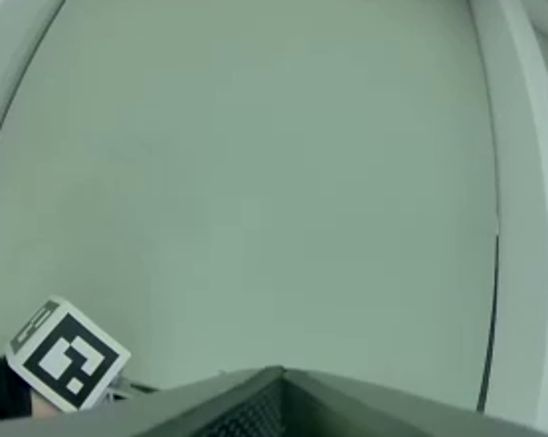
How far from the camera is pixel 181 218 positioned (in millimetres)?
668

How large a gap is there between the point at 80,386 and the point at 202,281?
18.75 inches

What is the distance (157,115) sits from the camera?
0.697m

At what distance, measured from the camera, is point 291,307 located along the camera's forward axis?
69.3 centimetres

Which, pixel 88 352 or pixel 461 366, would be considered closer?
pixel 88 352

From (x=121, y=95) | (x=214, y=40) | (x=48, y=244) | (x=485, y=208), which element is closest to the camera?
(x=48, y=244)

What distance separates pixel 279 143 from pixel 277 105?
0.357 feet

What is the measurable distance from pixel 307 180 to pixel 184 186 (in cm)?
30.0

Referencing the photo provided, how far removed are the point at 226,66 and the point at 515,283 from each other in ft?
3.583

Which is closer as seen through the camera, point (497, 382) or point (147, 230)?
point (147, 230)

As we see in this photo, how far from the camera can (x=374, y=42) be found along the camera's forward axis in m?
0.886

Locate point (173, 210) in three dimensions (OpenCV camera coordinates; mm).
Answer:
(-230, -19, 667)

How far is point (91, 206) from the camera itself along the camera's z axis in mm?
630

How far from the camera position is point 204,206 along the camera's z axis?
0.684m

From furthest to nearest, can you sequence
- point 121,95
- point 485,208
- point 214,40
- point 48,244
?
point 485,208
point 214,40
point 121,95
point 48,244

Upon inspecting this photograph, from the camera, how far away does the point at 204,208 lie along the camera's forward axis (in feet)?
2.243

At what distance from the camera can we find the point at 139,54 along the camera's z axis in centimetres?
71.3

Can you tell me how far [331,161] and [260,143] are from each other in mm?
194

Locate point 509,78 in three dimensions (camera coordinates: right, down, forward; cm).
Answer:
(87.3, -53.9, 87.2)

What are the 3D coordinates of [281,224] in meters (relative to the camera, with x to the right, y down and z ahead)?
(0.019, 0.014, 0.719)

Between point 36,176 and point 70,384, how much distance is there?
63.8cm

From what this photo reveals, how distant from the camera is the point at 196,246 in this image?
0.667m

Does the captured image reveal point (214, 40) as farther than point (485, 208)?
No
